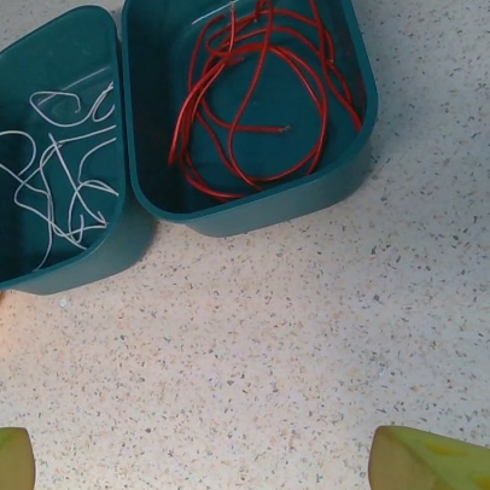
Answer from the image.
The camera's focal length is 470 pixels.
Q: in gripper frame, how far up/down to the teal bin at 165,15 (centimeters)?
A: up 10
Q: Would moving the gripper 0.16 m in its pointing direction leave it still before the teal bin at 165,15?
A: Yes
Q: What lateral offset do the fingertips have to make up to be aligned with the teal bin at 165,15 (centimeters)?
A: left 3
